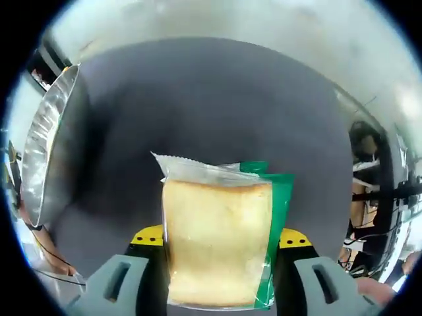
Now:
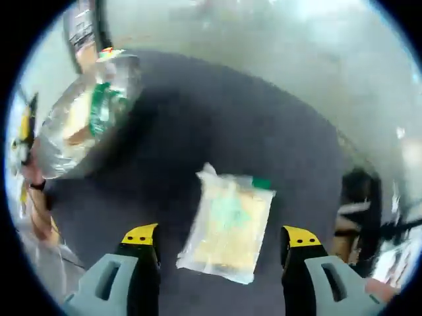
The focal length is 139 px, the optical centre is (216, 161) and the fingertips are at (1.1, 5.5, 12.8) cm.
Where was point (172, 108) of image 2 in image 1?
[129, 106]
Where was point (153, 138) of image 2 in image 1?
[112, 144]
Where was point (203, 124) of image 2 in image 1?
[166, 112]
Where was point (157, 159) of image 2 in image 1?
[121, 166]
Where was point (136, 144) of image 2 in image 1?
[98, 156]
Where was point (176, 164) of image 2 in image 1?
[141, 168]
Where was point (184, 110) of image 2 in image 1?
[142, 103]
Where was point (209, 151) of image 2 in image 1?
[177, 142]
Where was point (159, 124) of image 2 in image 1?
[117, 126]
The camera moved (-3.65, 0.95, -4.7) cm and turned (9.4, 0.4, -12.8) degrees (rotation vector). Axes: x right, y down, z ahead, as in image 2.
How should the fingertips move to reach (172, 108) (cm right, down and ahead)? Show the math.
Match in image 1: (129, 106)
Lens distortion: too large to triangulate
Estimated depth ≈ 24.0 cm
Right of the camera ≈ -8.3 cm
Down from the camera ≈ -9.9 cm
From the fingertips = (right, down, depth) - fingertips = (-8.3, -9.9, 24.0) - (1.1, 5.5, 12.8) = (-9.4, -15.4, 11.2) cm
Between the fingers? no
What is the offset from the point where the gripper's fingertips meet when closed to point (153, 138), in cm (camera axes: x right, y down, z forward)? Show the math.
Match in image 1: (112, 144)
Lens distortion: too large to triangulate
Estimated depth ≈ 21.0 cm
Right of the camera ≈ -10.4 cm
Down from the camera ≈ -3.7 cm
From the fingertips = (right, down, depth) - fingertips = (-10.4, -3.7, 21.0) - (1.1, 5.5, 12.8) = (-11.5, -9.2, 8.2) cm
Between the fingers? no
